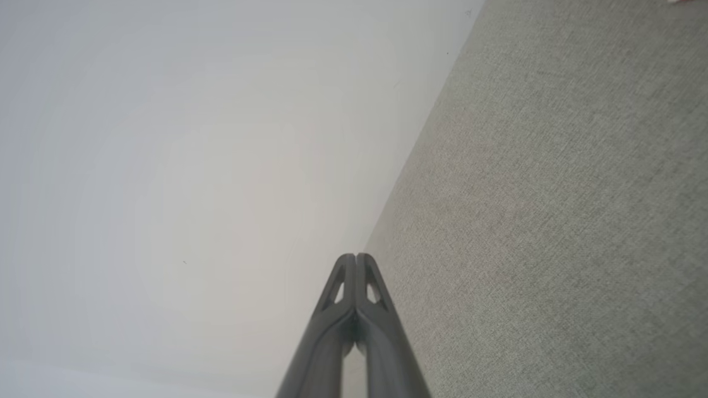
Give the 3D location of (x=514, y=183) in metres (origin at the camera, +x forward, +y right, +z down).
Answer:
(0.198, 0.101, -0.010)

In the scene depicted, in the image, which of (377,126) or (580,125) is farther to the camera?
(377,126)

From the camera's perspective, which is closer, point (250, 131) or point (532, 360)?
point (532, 360)

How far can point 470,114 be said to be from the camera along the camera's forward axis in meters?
0.274

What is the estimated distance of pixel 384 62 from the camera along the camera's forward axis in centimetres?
52.6

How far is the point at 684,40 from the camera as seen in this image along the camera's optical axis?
127mm

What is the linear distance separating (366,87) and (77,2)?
0.420m

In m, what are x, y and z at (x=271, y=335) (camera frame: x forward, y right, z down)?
(0.843, -0.228, 0.378)

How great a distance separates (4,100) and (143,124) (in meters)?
0.189

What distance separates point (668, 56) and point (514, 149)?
0.087m

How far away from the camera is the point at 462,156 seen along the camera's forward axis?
266 mm

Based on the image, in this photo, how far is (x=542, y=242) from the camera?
0.546ft

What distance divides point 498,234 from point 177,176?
0.566m

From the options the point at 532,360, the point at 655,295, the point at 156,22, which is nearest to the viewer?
the point at 655,295

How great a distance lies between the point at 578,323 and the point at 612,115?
0.100 m

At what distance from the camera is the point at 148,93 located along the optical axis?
0.476 m

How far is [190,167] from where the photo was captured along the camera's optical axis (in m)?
0.572

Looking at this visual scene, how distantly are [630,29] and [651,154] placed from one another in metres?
0.071

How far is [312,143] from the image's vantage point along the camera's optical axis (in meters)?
0.586

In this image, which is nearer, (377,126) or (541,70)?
(541,70)

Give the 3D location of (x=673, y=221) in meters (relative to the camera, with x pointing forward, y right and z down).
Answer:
(0.116, 0.122, 0.009)

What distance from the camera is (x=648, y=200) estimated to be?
12.5 centimetres

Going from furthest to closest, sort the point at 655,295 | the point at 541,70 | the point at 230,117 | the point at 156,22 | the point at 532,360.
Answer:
the point at 230,117
the point at 156,22
the point at 541,70
the point at 532,360
the point at 655,295
